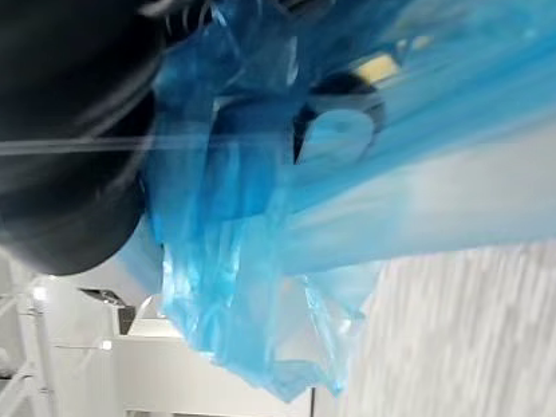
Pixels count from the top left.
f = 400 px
Query: What's the distance from my viewpoint to pixel 469,16?
1: 14.1 cm
2: 30.5 cm
Result: 1
Query: Pixel 271,195 is how far from the camera?
1: 8.8 cm
2: 18.6 cm
3: 6.0 cm
4: 12.8 cm
Result: 1
Query: Give me the range from the camera to pixel 441,28.
1: 24.1 cm
2: 40.8 cm
3: 69.2 cm
4: 14.2 cm
Result: 4
Query: What's the camera depth reading for pixel 111,99?
1: 3.4 cm
2: 5.8 cm
Result: 2
Query: Pixel 338,251 is how far from the camera?
1: 20.6 cm
2: 11.0 cm
Result: 2
Query: Estimate depth: pixel 553,10.
1: 13.9 cm
2: 36.3 cm
3: 22.5 cm
Result: 1
